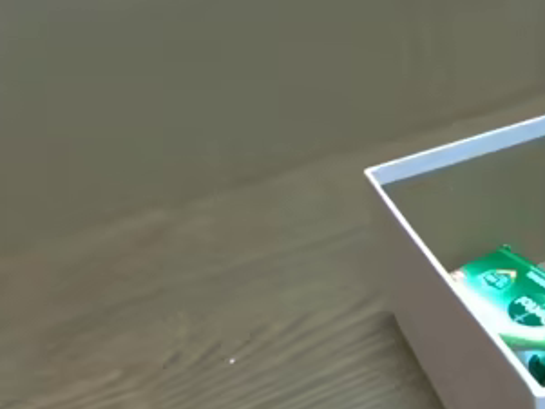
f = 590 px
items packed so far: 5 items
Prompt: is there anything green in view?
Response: yes, there's a green printed item at the right side.

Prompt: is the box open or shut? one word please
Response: open

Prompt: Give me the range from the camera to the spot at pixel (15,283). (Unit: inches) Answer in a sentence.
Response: Looking through the camera, the spot at pixel (15,283) is about 21.9 inches away.

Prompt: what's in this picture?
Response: a pale open-topped box with a shiny green printed item inside, sitting on a wood-grain surface.

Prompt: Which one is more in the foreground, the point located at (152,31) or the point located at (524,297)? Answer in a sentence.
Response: Between the point located at (152,31) and the point located at (524,297), the one that comes first in depth is the point located at (524,297).

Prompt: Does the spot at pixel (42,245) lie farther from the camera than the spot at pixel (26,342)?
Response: Yes.

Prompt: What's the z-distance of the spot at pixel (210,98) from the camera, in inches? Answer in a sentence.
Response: Looking through the camera, the spot at pixel (210,98) is about 22.9 inches away.

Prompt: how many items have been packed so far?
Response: 5 items have been packed so far.

